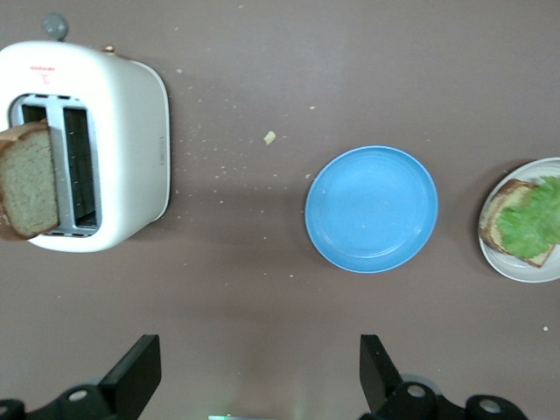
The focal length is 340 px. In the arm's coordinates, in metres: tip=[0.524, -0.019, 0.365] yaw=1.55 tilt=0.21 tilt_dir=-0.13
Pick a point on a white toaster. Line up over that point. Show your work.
White toaster: at (101, 101)
Going straight down, the gripper lands at: (281, 183)
Error right in the image ≈ -0.174 m
Error up in the image ≈ 0.121 m
Image right, in the arm's axes = (cos(yaw), sin(yaw)) = (cos(1.55), sin(1.55)) = (0.021, 1.000)
Image up, in the arm's axes = (-sin(yaw), cos(yaw)) = (-1.000, 0.021)
Move = error right · image right + error up · image up = -0.174 · (0.021, 1.000) + 0.121 · (-1.000, 0.021) = (-0.125, -0.171) m
Goal = tip + move = (0.524, -0.019) + (-0.125, -0.171) = (0.399, -0.190) m
Length of the move = √((-0.125)² + (-0.171)²) = 0.212 m
Already lined up (within 0.02 m)? 0.212 ≥ 0.02, so no
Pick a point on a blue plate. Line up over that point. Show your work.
Blue plate: at (372, 200)
Going straight down, the gripper lands at: (281, 183)
Error right in the image ≈ 0.140 m
Error up in the image ≈ -0.029 m
Image right, in the arm's axes = (cos(yaw), sin(yaw)) = (cos(1.55), sin(1.55)) = (0.021, 1.000)
Image up, in the arm's axes = (-sin(yaw), cos(yaw)) = (-1.000, 0.021)
Move = error right · image right + error up · image up = 0.140 · (0.021, 1.000) + (-0.029) · (-1.000, 0.021) = (0.032, 0.139) m
Goal = tip + move = (0.524, -0.019) + (0.032, 0.139) = (0.556, 0.120) m
Length of the move = √(0.032² + 0.139²) = 0.143 m
Already lined up (within 0.02 m)? 0.143 ≥ 0.02, so no
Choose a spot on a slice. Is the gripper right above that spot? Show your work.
Slice: at (28, 190)
Going straight down, the gripper lands at: (281, 183)
Error right in the image ≈ -0.238 m
Error up in the image ≈ 0.040 m (measured parallel to the ground, though from here the point appears below the landing spot)
Image right, in the arm's axes = (cos(yaw), sin(yaw)) = (cos(1.55), sin(1.55)) = (0.021, 1.000)
Image up, in the arm's axes = (-sin(yaw), cos(yaw)) = (-1.000, 0.021)
Move = error right · image right + error up · image up = -0.238 · (0.021, 1.000) + 0.040 · (-1.000, 0.021) = (-0.045, -0.237) m
Goal = tip + move = (0.524, -0.019) + (-0.045, -0.237) = (0.479, -0.256) m
Length of the move = √((-0.045)² + (-0.237)²) = 0.241 m
Lined up (within 0.02 m)? 0.241 ≥ 0.02, so no
